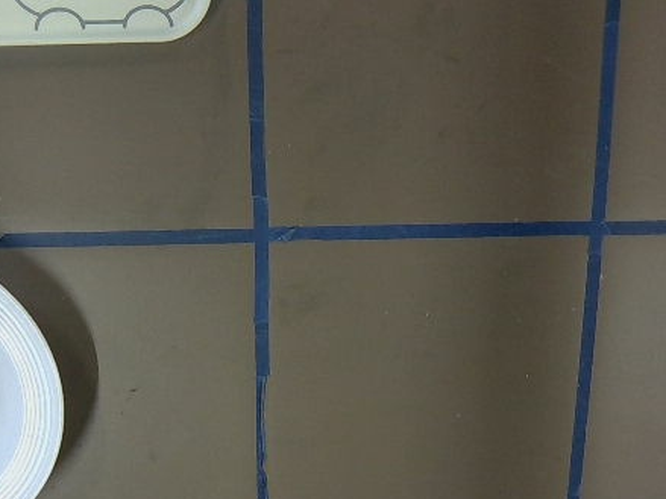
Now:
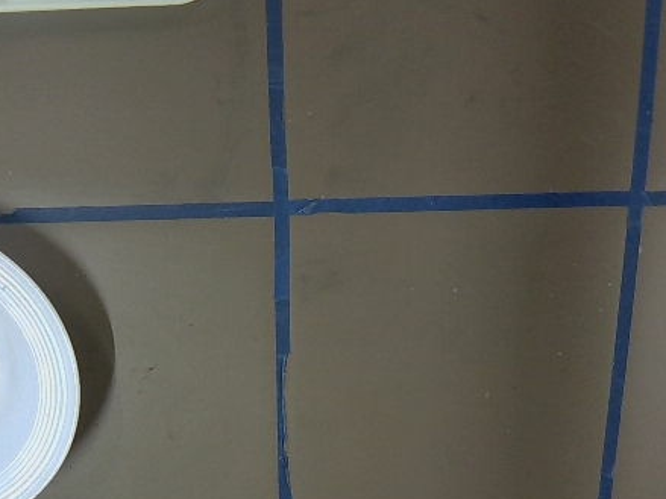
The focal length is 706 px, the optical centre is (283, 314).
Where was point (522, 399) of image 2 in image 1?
[492, 420]
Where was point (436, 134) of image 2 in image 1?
[408, 166]
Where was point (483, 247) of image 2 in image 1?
[453, 274]
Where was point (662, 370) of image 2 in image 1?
[624, 392]
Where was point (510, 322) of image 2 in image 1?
[480, 345]
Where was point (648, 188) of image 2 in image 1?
[608, 219]
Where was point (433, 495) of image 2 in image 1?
out of view
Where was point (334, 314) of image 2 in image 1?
[312, 337]
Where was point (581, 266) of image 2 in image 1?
[547, 292]
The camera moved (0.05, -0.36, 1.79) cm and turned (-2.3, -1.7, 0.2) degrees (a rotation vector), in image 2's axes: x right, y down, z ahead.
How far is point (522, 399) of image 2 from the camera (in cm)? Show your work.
Same point in image 1: (492, 420)
Lens distortion: small
Without the rotation = (492, 420) rotated by (2.3, 1.7, -0.2) degrees = (514, 391)
Shift in x = 514 - 522 = -8 px, too small to triangulate
Depth ≈ 50.6 cm
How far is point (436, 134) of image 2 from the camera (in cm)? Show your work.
Same point in image 1: (408, 166)
Lens distortion: small
Without the rotation = (408, 166) rotated by (2.3, 1.7, -0.2) degrees = (430, 135)
Shift in x = 430 - 436 = -6 px, too small to triangulate
Depth ≈ 45.8 cm
